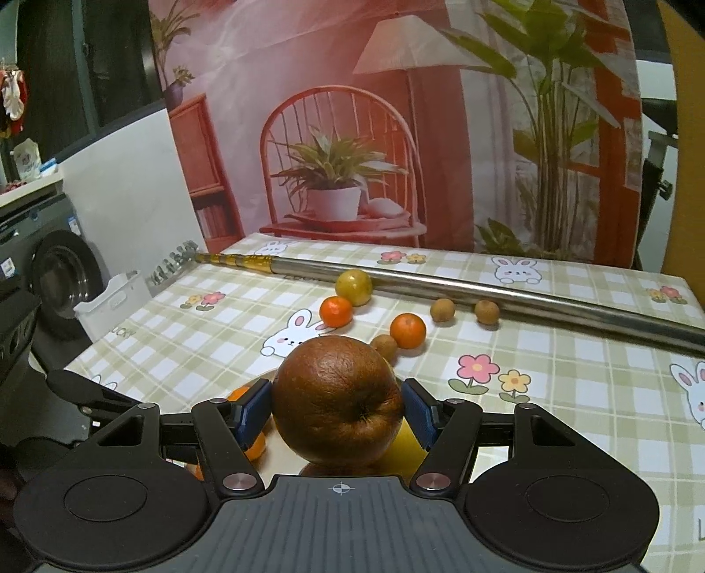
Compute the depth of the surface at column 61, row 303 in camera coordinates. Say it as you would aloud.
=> one hundred twenty-one centimetres
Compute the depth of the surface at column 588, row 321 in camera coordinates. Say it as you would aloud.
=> thirty centimetres
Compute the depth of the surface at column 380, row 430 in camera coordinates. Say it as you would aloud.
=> twelve centimetres
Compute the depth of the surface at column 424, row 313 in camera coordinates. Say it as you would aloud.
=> forty centimetres
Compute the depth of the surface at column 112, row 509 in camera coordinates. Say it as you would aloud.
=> four centimetres
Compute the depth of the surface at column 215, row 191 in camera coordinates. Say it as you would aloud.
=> ninety-six centimetres
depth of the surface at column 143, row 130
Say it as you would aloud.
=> one hundred eighteen centimetres
